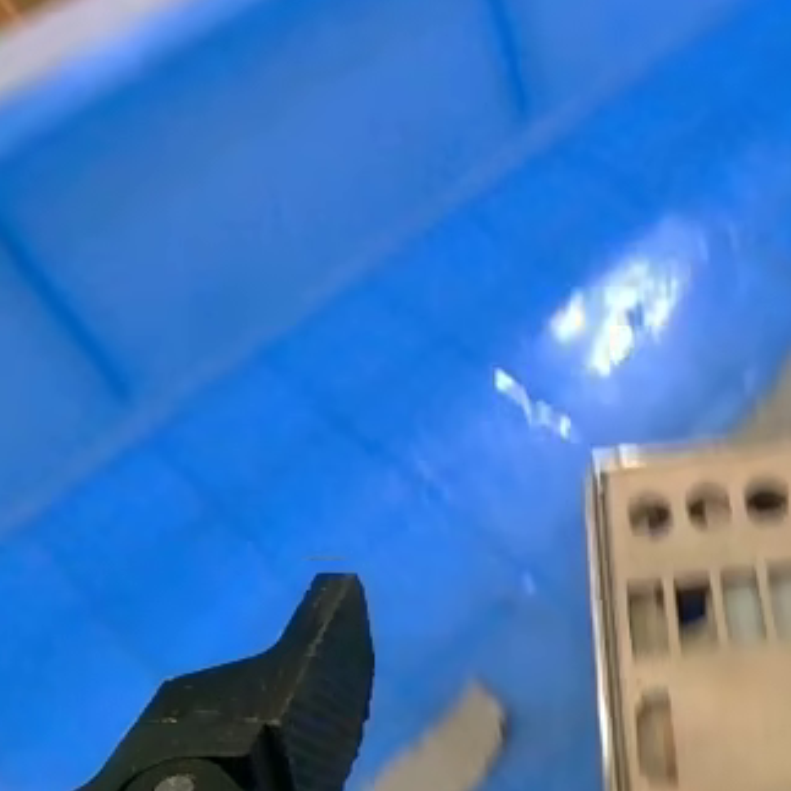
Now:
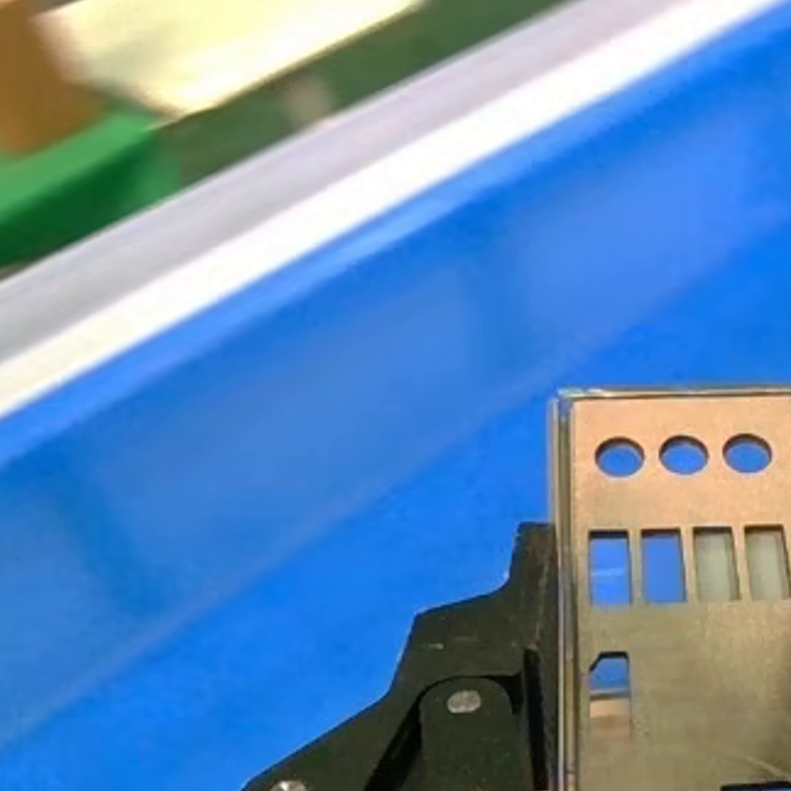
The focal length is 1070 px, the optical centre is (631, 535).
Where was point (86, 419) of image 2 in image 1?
[37, 141]
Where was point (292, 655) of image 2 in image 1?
[307, 432]
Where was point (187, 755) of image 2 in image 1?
[194, 542]
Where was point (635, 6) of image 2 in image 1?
out of view
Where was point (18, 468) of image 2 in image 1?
out of view
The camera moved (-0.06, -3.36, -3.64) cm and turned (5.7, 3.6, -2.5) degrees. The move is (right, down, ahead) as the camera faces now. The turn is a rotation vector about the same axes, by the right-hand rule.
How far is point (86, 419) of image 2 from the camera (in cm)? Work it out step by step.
In image 1: (37, 141)
Lens distortion: small
Without the rotation = (37, 141) rotated by (-5.7, -3.6, 2.5) degrees = (-17, 219)
Shift in y = 219 - 419 = -200 px
Pixels from centre = 219 - 535 = -316 px
Depth = (focal length * move down - pixels from centre * move ahead) / shift = (1070 * (-3.36) - (-316) * (-3.64)) / (-200) = (-3595.2 - 1150.24) / (-200) = -4745.44 / (-200) = 23.7 cm
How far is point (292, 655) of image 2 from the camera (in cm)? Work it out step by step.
In image 1: (307, 432)
Lens distortion: small
Without the rotation = (307, 432) rotated by (-5.7, -3.6, 2.5) degrees = (237, 522)
Shift in y = 522 - 655 = -133 px
Pixels from centre = 522 - 535 = -13 px
Depth = (focal length * move down - pixels from centre * move ahead) / shift = (1070 * (-3.36) - (-13) * (-3.64)) / (-133) = (-3595.2 - 47.32) / (-133) = -3642.52 / (-133) = 27.4 cm
